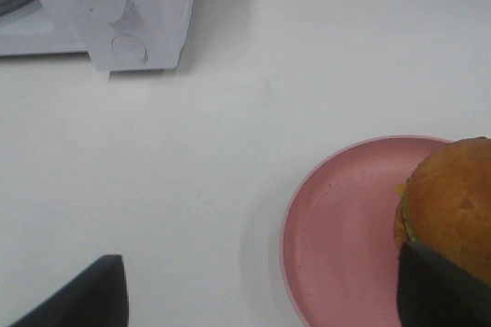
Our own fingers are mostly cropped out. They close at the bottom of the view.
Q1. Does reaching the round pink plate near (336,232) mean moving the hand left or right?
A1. right

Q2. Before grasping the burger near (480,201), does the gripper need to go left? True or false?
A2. False

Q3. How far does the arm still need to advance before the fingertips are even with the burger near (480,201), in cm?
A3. 15.2

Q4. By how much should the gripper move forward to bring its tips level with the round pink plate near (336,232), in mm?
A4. 234

